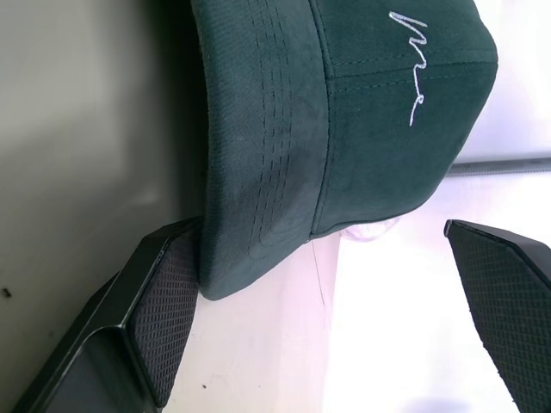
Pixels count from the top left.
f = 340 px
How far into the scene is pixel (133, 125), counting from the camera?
Estimated at 9.0 cm.
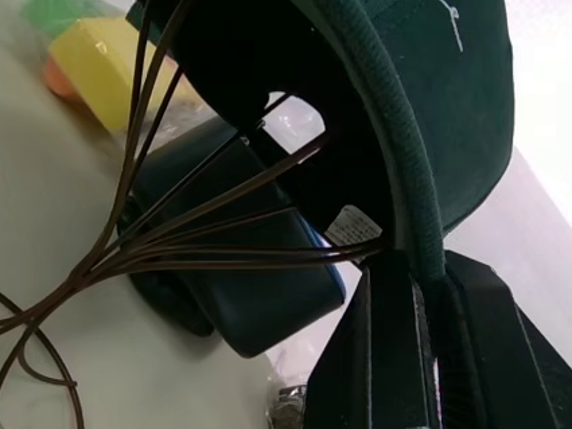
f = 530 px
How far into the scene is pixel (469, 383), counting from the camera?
Estimated at 6.3 cm.
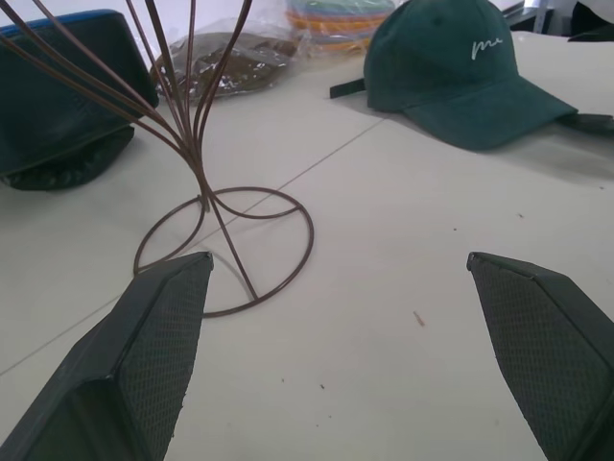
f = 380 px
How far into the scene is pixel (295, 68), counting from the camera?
Estimated at 58.7 cm.
